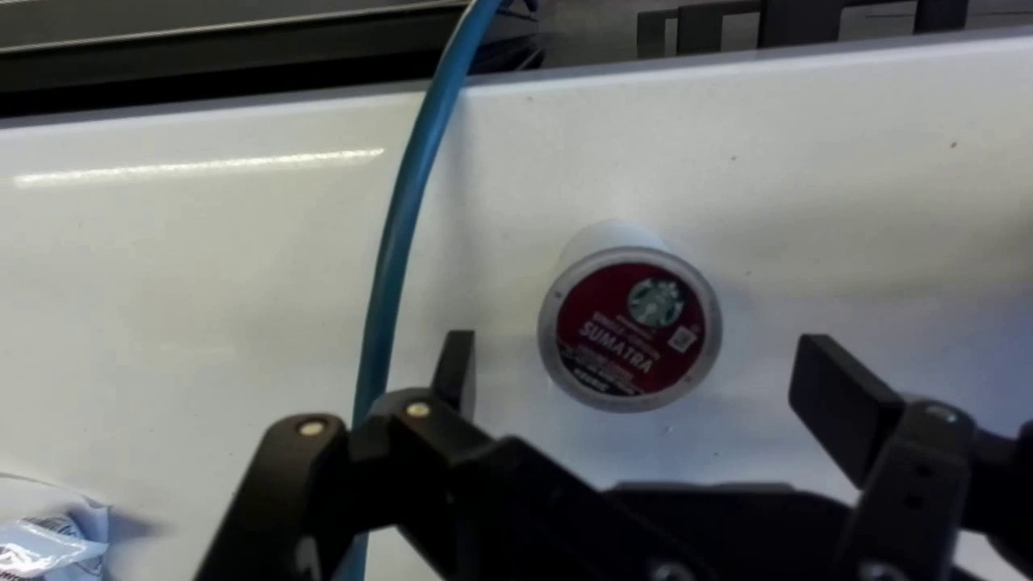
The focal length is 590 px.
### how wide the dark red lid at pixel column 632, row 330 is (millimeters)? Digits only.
48

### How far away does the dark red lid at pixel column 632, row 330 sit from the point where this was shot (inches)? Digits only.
6.2

